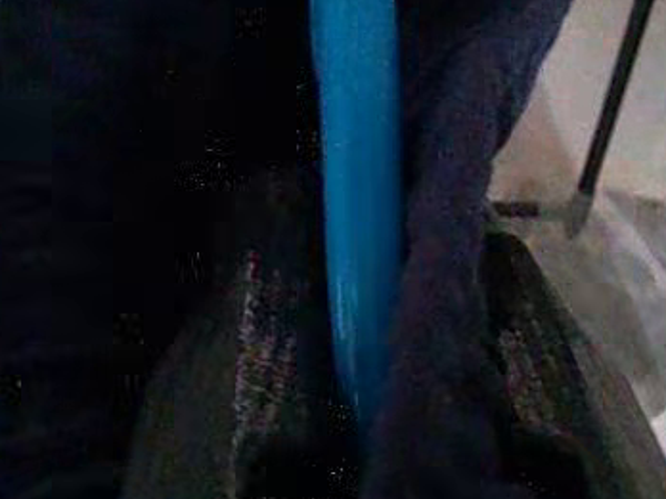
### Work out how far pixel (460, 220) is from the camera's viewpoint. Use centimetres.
7.0 centimetres

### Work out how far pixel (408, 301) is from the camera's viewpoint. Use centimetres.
6.6 centimetres

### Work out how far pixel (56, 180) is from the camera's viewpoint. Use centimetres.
8.5 centimetres

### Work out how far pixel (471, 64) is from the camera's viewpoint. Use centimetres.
8.1 centimetres

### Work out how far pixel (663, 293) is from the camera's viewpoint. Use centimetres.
84.1 centimetres

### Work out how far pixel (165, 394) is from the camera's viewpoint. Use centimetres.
6.4 centimetres

